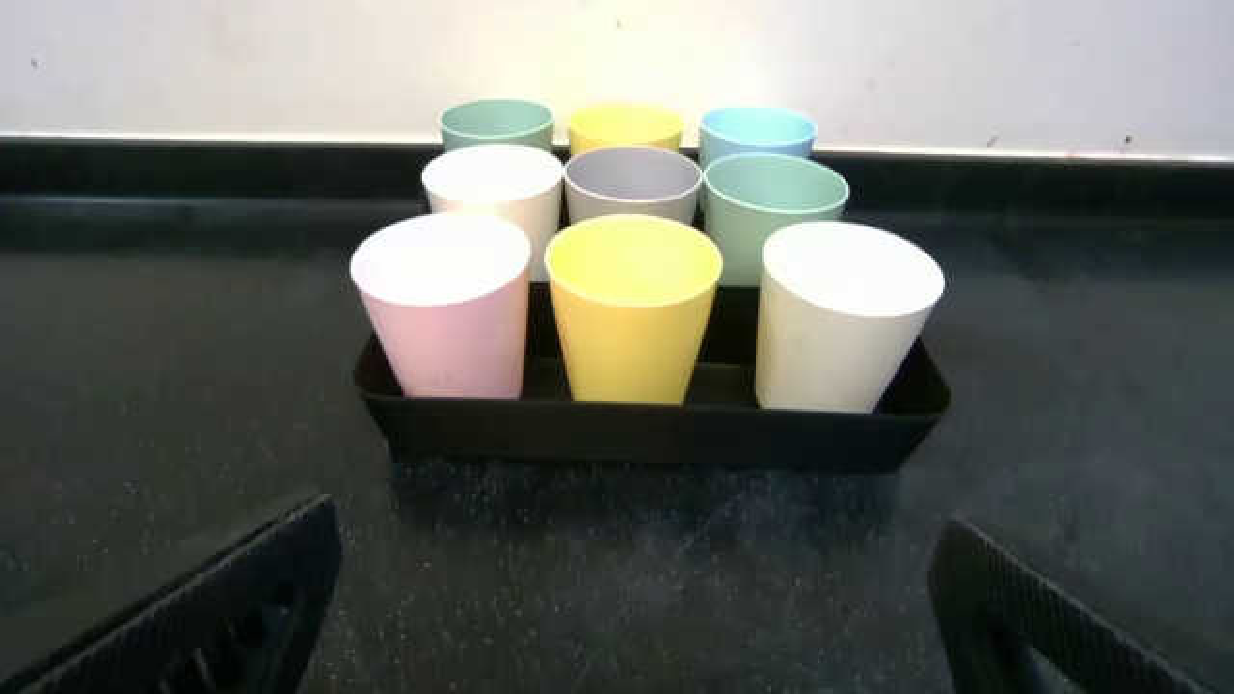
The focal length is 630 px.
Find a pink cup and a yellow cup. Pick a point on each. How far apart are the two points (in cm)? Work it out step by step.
Pink cup: at (438, 266), depth ≈ 28.2 cm
Yellow cup: at (631, 263), depth ≈ 30.2 cm
Offset across the image ≈ 8.8 cm
Depth offset = 30.2 − 28.2 = 2.0 cm
Distance = √(offset across the image² + depth offset²) = √(8.8² + 2.0²) = 9.0 cm
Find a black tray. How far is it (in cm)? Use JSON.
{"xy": [718, 432], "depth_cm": 26.8}
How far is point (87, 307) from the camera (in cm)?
38.4
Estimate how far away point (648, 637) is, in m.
0.223
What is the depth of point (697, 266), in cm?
28.1
